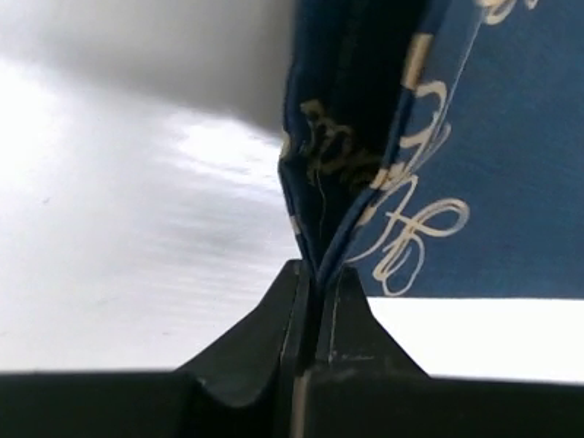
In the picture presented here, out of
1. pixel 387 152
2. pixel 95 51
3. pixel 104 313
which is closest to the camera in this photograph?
pixel 95 51

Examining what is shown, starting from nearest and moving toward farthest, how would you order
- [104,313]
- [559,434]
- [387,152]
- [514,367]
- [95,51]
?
[559,434]
[95,51]
[387,152]
[104,313]
[514,367]

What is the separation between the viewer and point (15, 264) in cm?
17.7

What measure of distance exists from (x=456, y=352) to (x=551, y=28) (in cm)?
18.1

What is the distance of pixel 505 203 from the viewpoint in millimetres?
226

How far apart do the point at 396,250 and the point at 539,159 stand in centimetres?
6.6

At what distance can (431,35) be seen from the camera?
161 millimetres

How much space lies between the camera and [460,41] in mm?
167

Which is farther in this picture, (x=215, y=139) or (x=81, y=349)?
(x=81, y=349)

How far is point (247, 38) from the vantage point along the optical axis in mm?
154

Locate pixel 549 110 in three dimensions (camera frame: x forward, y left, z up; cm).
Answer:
(19.8, -9.3, 3.9)

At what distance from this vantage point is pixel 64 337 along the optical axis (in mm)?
202

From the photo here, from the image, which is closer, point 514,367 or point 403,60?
point 403,60

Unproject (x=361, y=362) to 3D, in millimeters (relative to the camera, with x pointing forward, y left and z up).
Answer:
(83, -10, -21)

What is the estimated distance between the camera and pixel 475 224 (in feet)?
0.753

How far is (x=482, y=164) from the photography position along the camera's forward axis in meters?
0.206

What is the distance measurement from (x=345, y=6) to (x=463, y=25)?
37mm

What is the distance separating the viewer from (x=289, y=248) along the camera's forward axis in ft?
0.686

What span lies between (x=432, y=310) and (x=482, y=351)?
66mm

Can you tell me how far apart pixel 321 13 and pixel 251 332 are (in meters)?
0.093

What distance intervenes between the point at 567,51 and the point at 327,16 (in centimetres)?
8.7

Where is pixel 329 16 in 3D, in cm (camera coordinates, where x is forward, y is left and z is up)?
(15.4, -1.0, 5.5)

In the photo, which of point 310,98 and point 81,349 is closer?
point 310,98
